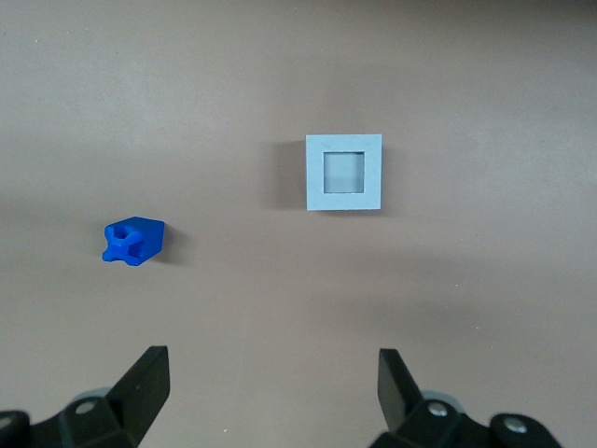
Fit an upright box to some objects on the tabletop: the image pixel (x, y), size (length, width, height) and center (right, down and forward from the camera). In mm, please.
blue plastic block: [133, 241]; [51, 49, 91]; [-212, 19, 474] mm

